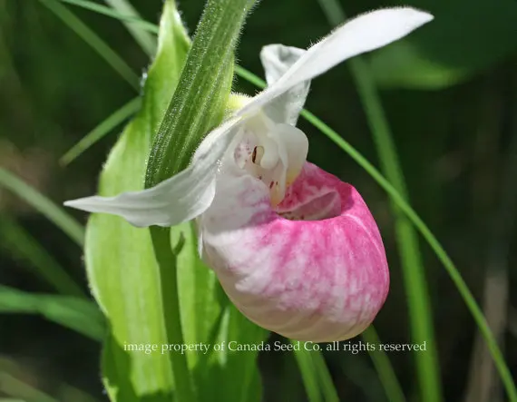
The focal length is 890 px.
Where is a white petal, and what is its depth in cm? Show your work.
Location: (345, 47)
Endpoints: (238, 112), (421, 11)
Span in the image = √((421 − 238)² + (112 − 11)²) = 209 px
True span ≈ 4.2 cm
Depth = focal length × true span / span in the image = 890 × 4.2 / 209 = 17.9 cm
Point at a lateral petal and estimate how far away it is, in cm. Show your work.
Location: (171, 191)
Endpoints: (72, 207), (242, 122)
Span in the image = √((242 − 72)² + (207 − 122)²) = 190 px
True span ≈ 4.0 cm
Depth = focal length × true span / span in the image = 890 × 4.0 / 190 = 18.7 cm
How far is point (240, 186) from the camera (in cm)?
19.8
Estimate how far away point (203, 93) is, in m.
0.188
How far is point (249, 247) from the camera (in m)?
0.189
